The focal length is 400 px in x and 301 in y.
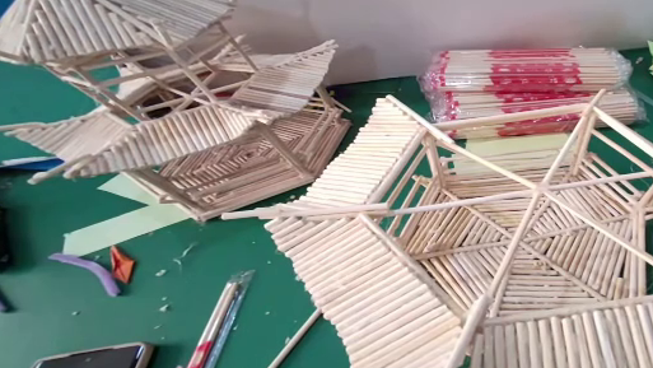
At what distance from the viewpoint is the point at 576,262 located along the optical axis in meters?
0.281

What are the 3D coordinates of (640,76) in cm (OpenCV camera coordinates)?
(37.0, -17.3, 38.6)

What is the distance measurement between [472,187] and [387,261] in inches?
7.07

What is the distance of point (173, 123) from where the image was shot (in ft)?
1.269

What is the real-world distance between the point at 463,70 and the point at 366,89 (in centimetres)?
15.6

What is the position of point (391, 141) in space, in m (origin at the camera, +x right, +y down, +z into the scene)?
(0.043, -0.040, 0.292)

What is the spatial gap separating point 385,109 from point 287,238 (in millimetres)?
139

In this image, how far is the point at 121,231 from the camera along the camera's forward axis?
1.620 feet

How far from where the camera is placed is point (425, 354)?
0.609 feet

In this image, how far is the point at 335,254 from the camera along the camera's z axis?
0.240 metres

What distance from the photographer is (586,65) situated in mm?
357

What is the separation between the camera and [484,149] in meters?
0.390

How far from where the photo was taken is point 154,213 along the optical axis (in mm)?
500

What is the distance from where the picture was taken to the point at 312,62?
0.404 m

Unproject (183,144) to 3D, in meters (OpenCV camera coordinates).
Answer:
(-0.102, -0.044, 0.374)
